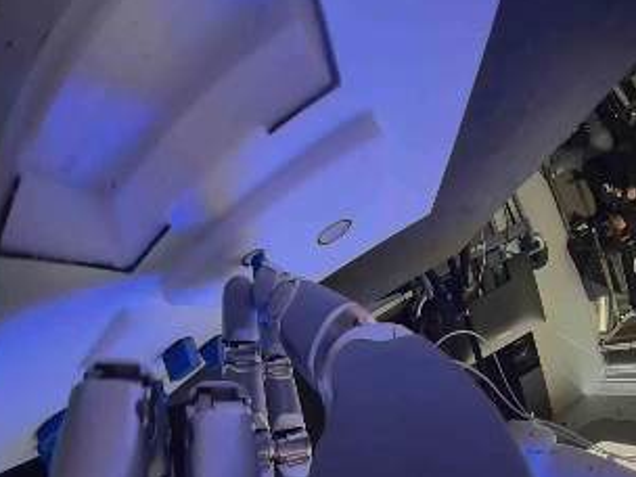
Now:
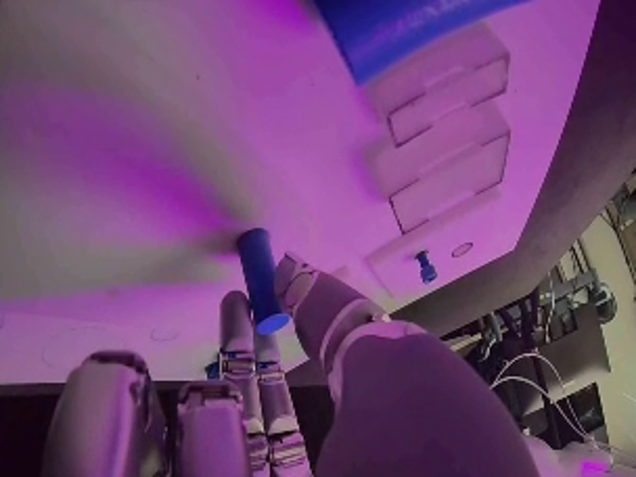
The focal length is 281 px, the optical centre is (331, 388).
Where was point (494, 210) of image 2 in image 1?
[383, 159]
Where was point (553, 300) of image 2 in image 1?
[484, 252]
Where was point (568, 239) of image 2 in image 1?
[502, 196]
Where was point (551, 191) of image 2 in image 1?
[483, 126]
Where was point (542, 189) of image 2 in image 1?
[469, 122]
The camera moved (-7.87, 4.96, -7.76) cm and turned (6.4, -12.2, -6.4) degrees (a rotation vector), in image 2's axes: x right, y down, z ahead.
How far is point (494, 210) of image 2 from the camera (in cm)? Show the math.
Same point in image 1: (383, 159)
Lens distortion: too large to triangulate
Estimated depth: about 19.9 cm
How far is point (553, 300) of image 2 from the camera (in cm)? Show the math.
Same point in image 1: (484, 252)
Lens distortion: too large to triangulate
Estimated depth: about 115.8 cm
